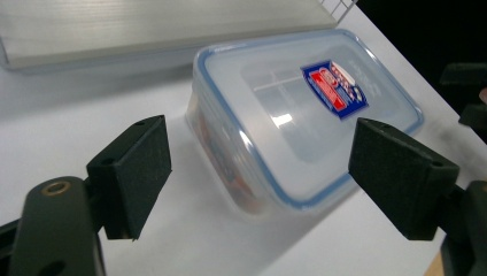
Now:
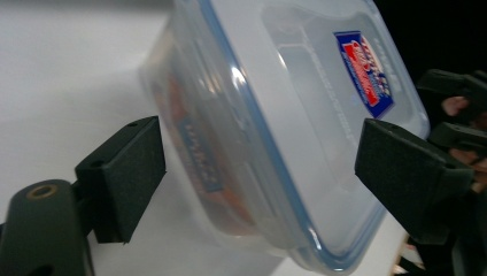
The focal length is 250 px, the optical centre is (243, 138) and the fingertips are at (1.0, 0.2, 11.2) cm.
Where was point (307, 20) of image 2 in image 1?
[276, 66]
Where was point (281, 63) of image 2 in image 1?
[256, 99]
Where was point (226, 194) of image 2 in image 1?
[238, 179]
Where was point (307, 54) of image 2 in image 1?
[276, 89]
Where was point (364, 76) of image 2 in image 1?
[331, 91]
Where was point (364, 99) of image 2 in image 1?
[330, 107]
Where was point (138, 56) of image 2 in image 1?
[184, 108]
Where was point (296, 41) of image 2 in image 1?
[268, 83]
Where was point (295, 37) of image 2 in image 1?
[267, 80]
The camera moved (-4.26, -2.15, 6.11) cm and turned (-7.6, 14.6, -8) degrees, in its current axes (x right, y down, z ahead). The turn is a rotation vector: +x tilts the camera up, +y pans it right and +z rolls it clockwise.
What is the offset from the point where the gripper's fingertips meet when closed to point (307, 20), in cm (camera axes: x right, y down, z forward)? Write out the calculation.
Match in image 1: (276, 66)
Lens distortion: small
Without the rotation = (276, 66) rotated by (7.6, -14.6, 8) degrees = (225, 30)
Shift in x = 225 - 307 = -82 px
Pixels from centre = 225 - 243 = -18 px
Depth = (focal length * move right - pixels from centre * move ahead) / shift = (250 * (-4.26) - (-18) * 6.11) / (-82) = (-1065 - (-109.98)) / (-82) = -955.02 / (-82) = 11.6 cm
Right of the camera = (x - centre x) * depth / focal length = (307 - 243) * 11.6 / 250 = 3.0 cm
Down from the camera = (y - centre y) * depth / focal length = (20 - 138) * 11.6 / 250 = -5.5 cm
From the fingertips = (right, down, depth) - fingertips = (3.0, -5.5, 11.6) - (1.0, 0.2, 11.2) = (2.0, -5.7, 0.4) cm
Between the fingers? no
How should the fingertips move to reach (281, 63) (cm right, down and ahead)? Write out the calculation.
Match in image 1: (256, 99)
Lens distortion: small
Without the rotation = (256, 99) rotated by (7.6, -14.6, 8) degrees = (199, 61)
Shift in x = 199 - 281 = -82 px
Pixels from centre = 199 - 243 = -44 px
Depth = (focal length * move right - pixels from centre * move ahead) / shift = (250 * (-4.26) - (-44) * 6.11) / (-82) = (-1065 - (-268.84)) / (-82) = -796.16 / (-82) = 9.7 cm
Right of the camera = (x - centre x) * depth / focal length = (281 - 243) * 9.7 / 250 = 1.5 cm
Down from the camera = (y - centre y) * depth / focal length = (63 - 138) * 9.7 / 250 = -2.9 cm
From the fingertips = (right, down, depth) - fingertips = (1.5, -2.9, 9.7) - (1.0, 0.2, 11.2) = (0.5, -3.1, -1.5) cm
Between the fingers? no
